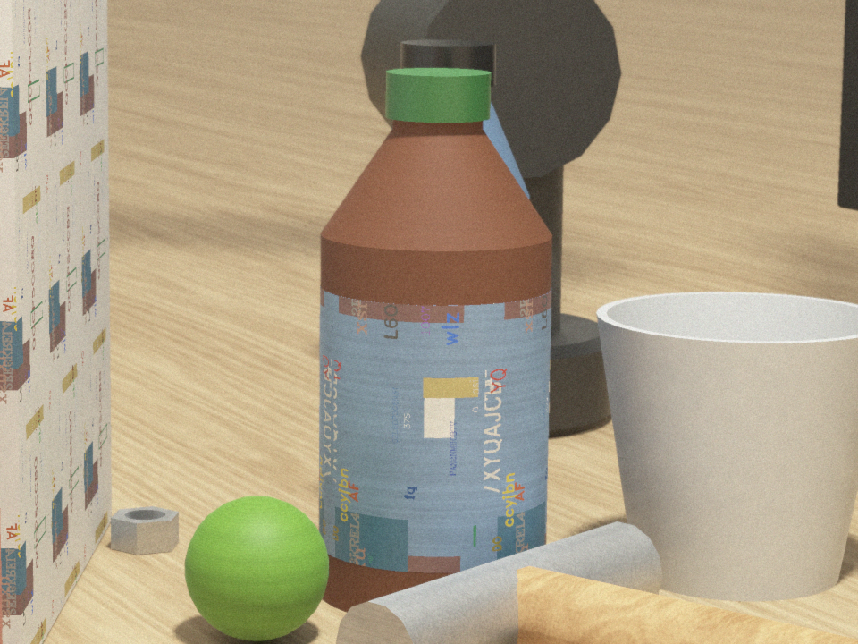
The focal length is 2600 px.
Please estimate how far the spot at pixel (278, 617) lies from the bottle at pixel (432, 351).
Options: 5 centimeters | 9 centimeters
9 centimeters
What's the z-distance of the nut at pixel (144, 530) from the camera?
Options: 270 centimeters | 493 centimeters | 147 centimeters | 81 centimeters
81 centimeters
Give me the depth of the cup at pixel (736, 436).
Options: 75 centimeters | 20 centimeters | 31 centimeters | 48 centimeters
75 centimeters
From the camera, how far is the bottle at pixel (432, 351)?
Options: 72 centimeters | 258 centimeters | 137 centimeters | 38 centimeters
72 centimeters
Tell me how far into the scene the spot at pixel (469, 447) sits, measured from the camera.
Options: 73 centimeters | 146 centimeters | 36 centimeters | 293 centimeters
73 centimeters
